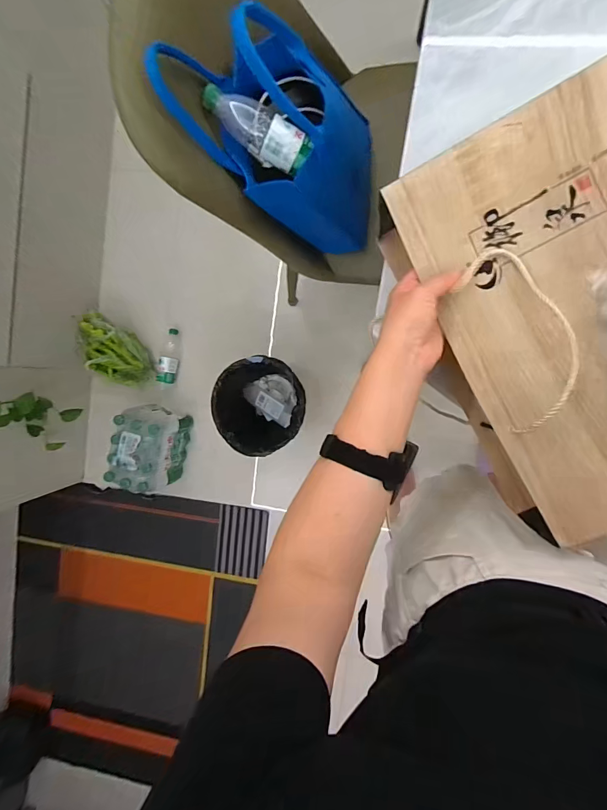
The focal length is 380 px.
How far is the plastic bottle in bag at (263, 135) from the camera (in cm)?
58.6
